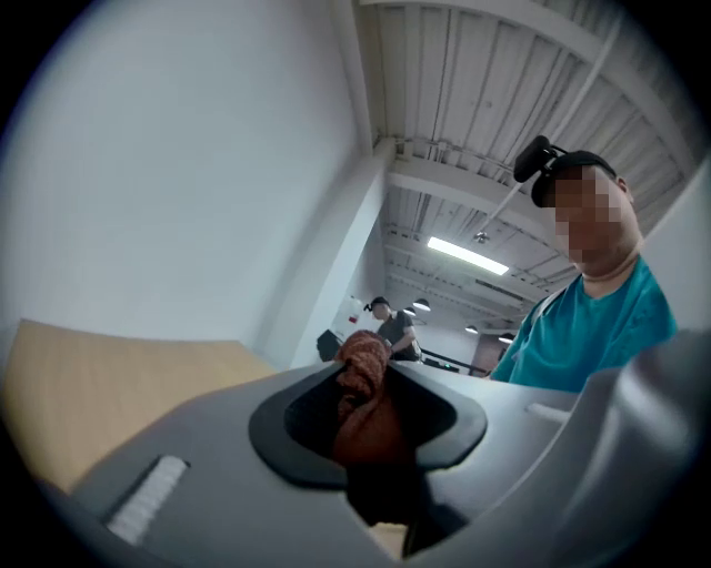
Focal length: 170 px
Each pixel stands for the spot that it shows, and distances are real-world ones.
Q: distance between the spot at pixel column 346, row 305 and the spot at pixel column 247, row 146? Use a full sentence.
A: The Euclidean distance from the spot at pixel column 346, row 305 to the spot at pixel column 247, row 146 measures 1572 mm.
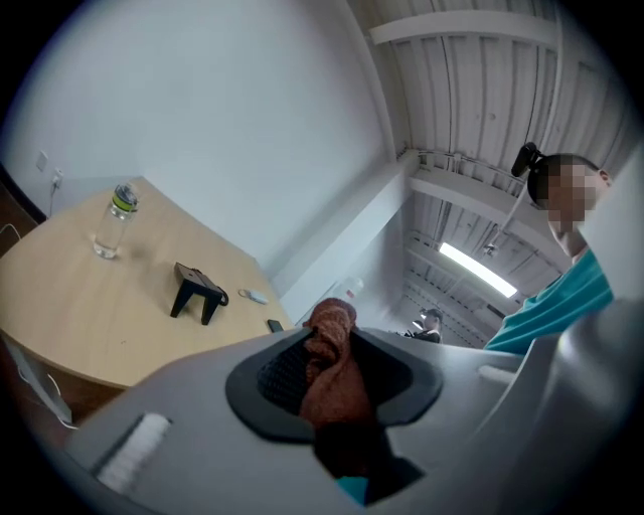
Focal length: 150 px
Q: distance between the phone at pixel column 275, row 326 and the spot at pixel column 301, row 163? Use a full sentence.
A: The Euclidean distance from the phone at pixel column 275, row 326 to the spot at pixel column 301, row 163 measures 1062 mm.
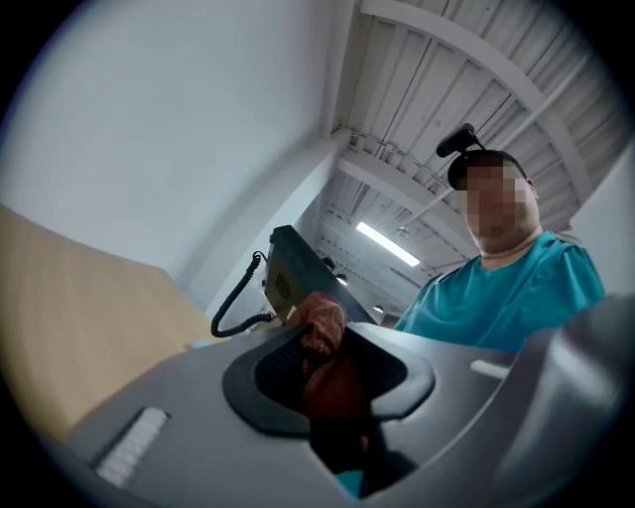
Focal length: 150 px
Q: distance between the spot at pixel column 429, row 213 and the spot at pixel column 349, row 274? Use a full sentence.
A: The Euclidean distance from the spot at pixel column 429, row 213 to the spot at pixel column 349, row 274 measures 3445 mm.
